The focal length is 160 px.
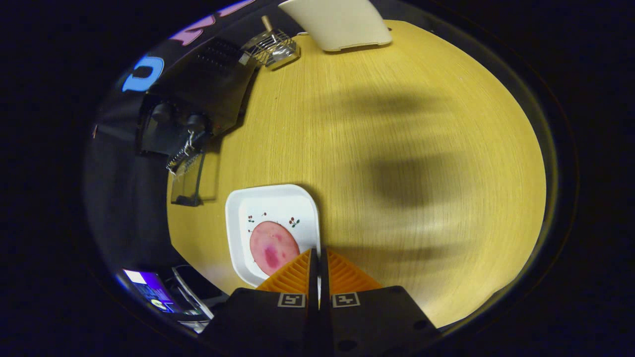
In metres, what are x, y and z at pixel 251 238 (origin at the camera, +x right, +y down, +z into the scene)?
(-0.094, 0.082, 0.195)

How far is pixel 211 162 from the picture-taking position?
0.29m

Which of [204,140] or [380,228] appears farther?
[204,140]

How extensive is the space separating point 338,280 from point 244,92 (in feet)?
1.16

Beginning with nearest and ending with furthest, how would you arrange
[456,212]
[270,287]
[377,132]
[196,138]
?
[270,287] < [456,212] < [377,132] < [196,138]

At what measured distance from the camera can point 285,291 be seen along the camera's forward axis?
0.07 metres

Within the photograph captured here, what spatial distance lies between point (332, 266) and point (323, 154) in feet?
0.40

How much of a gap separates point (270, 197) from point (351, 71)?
0.698 feet

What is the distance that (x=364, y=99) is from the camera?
0.15 m

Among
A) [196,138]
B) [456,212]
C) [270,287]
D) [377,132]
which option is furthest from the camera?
[196,138]

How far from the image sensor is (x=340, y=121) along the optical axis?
15.9 centimetres

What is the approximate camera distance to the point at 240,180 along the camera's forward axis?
23.0cm

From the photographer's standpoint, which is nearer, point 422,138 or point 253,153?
point 422,138

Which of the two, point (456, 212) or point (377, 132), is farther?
point (377, 132)

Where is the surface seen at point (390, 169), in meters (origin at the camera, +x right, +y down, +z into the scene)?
(0.061, -0.015, 0.134)

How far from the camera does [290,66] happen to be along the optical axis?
0.21 m

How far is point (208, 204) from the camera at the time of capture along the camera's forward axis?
0.933ft

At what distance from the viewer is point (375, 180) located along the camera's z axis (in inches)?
5.51

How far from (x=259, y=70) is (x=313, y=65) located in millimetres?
171

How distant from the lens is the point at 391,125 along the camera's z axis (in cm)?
13.5

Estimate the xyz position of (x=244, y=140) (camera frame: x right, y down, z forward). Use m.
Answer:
(-0.125, -0.084, 0.235)

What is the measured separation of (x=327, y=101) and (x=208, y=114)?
0.18 m

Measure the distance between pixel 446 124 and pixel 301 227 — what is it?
19.1 centimetres
